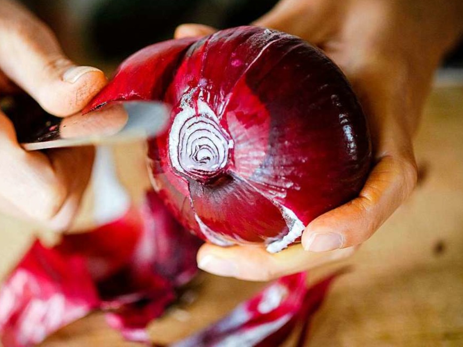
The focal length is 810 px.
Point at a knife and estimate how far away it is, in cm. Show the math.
Position in the image: (85, 125)
Endpoints: (14, 126), (167, 120)
Size in pixels = sqrt((167 - 14)**2 + (126 - 120)**2) = 153 px
Physical size ~ 5.8 cm
Depth = focal length * physical size / size in pixels = 810 * 5.8 / 153 = 30.7 cm
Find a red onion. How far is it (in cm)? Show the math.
Position in the image: (248, 133)
Endpoints: (125, 61), (355, 195)
Size in pixels = sqrt((355 - 125)**2 + (195 - 61)**2) = 266 px
Physical size ~ 9.0 cm
Depth = focal length * physical size / size in pixels = 810 * 9.0 / 266 = 27.4 cm
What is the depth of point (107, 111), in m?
0.30
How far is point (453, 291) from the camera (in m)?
0.37
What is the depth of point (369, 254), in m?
0.40
